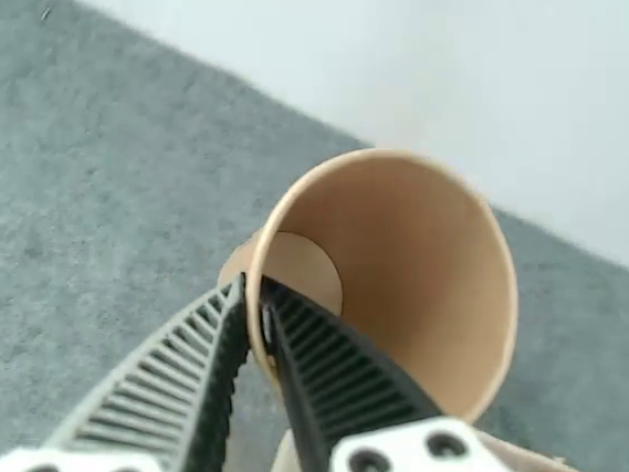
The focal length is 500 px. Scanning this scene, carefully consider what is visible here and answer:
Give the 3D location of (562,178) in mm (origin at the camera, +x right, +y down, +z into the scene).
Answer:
(193, -45, 394)

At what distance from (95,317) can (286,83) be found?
0.231 meters

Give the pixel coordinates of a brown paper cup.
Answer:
(416, 261)

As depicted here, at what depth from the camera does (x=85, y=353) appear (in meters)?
0.310

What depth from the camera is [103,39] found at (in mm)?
401

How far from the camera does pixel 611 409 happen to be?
17.09 inches

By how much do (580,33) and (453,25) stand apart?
0.237 feet

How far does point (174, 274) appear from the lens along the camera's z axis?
13.71 inches

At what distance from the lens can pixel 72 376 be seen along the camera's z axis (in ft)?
0.992

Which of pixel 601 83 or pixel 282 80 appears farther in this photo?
pixel 282 80

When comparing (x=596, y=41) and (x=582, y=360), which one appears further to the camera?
(x=582, y=360)

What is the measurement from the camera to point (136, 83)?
39.6 cm

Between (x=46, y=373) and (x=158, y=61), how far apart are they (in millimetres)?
256

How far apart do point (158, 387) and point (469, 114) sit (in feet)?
1.093

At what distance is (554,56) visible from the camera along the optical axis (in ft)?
1.017

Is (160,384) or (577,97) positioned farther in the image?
(577,97)

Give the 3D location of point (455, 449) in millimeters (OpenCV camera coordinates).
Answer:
(22, 33, 78)

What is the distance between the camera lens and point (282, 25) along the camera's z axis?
0.357 m
